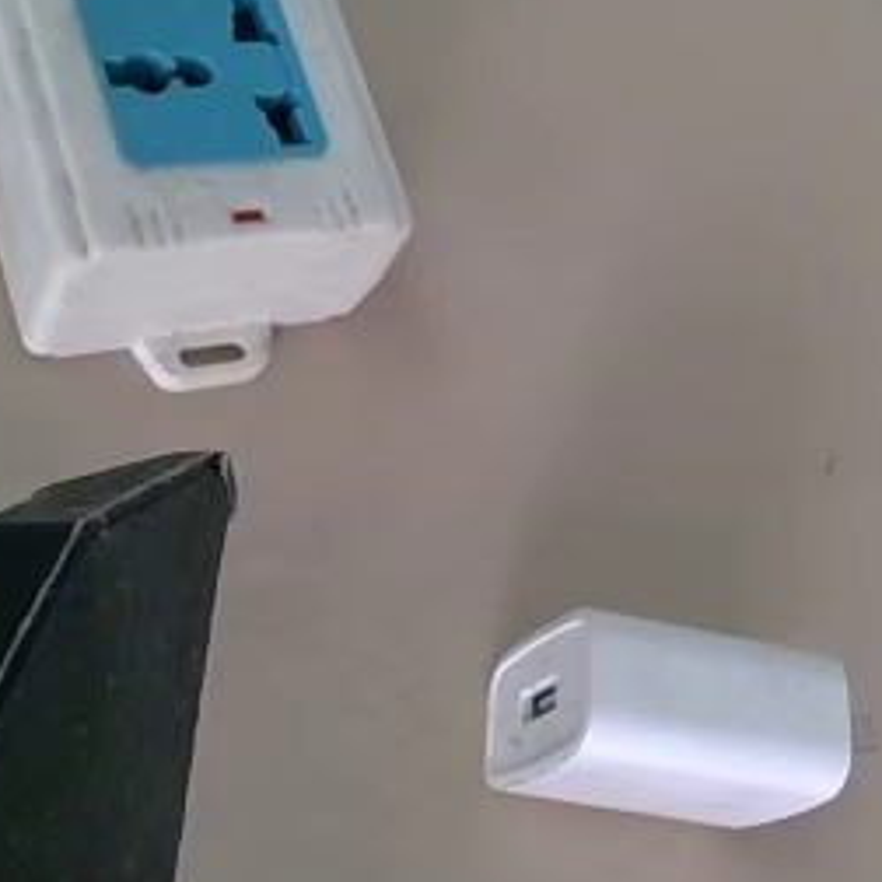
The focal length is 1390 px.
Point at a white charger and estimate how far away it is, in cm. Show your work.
Position in the image: (670, 722)
Edge pixels: (488, 690), (850, 751)
Apparent size = √((850 - 488)² + (751 - 690)²) = 367 px
True size ≈ 5.9 cm
Distance = focal length · true size / apparent size = 1390 · 5.9 / 367 = 22.3 cm
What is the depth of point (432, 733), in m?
0.228
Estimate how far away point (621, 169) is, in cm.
30.1
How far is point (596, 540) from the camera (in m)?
0.260
